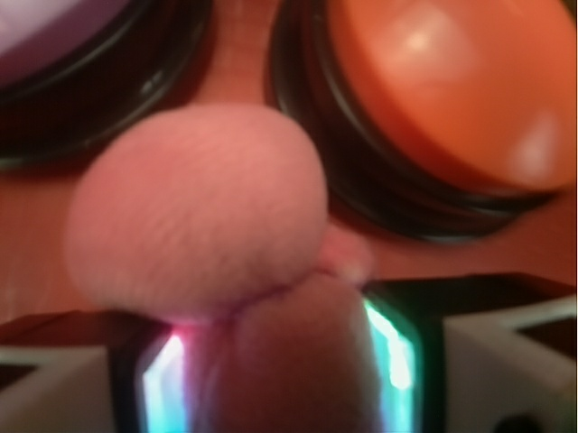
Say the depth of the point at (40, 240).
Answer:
3.3 in
